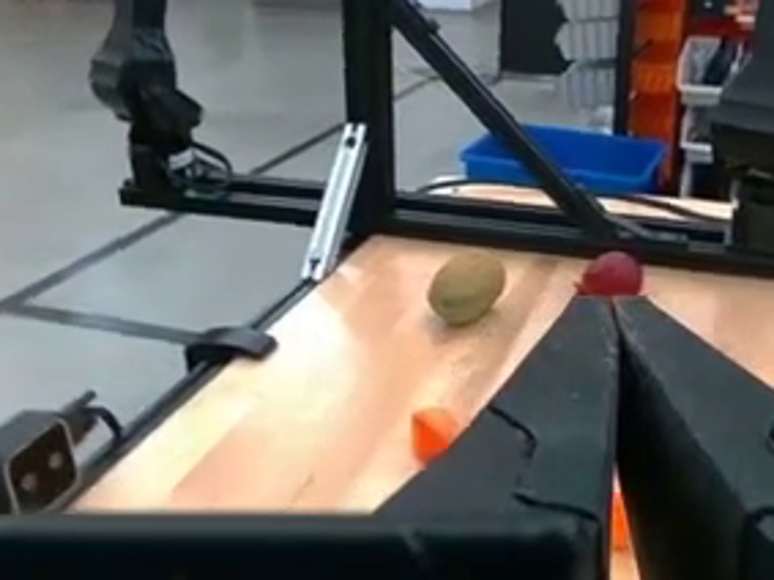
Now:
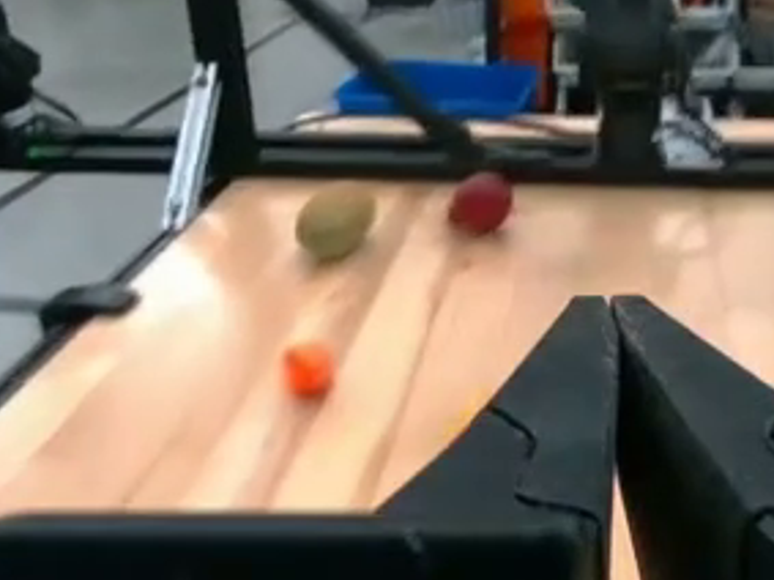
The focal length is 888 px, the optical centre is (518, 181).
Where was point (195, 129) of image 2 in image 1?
[340, 186]
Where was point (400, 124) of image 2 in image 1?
[534, 195]
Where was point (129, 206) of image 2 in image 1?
[271, 252]
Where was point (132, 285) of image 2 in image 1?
[271, 331]
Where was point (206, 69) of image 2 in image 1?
[355, 129]
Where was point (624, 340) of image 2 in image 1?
on the gripper
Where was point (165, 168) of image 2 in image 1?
[309, 220]
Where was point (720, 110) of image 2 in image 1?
out of view
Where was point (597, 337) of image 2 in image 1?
on the gripper
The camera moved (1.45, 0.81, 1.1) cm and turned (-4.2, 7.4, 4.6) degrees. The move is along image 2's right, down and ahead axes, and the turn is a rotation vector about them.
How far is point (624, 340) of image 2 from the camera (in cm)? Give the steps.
Same point in image 1: it moves with the camera, so can't triangulate
Depth ≈ 9.1 cm
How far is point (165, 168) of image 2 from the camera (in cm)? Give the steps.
Same point in image 1: (309, 220)
Lens distortion: small
Without the rotation = (309, 220) rotated by (4.2, -7.4, -4.6) degrees = (185, 177)
Disparity in x = 185 - 165 = 20 px
Pixels from centre = 185 - 518 = -333 px
Depth = (focal length · move right - pixels from centre · move ahead) / disparity = (888 · 1.45 - (-333) · 1.1) / 20 = (1287.6 - (-366.3)) / 20 = 1653.9 / 20 = 82.7 cm
